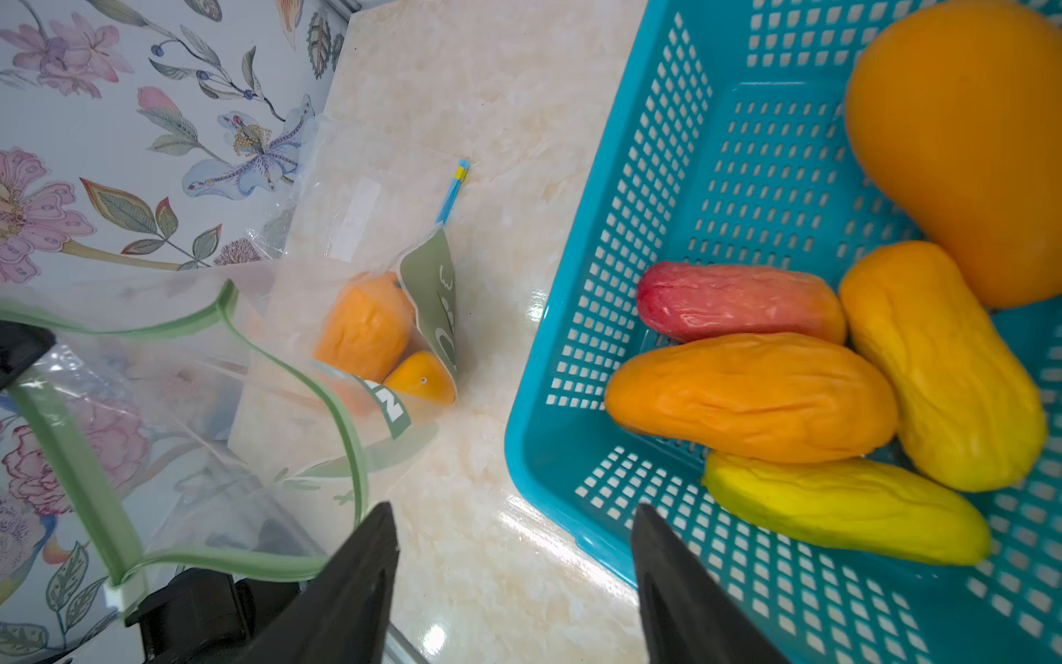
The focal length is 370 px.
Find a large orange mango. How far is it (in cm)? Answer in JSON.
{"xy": [780, 397], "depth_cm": 19.4}
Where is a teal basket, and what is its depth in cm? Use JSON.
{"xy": [728, 176], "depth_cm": 27.9}
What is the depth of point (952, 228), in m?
0.194
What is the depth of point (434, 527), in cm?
37.5
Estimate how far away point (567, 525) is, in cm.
19.9
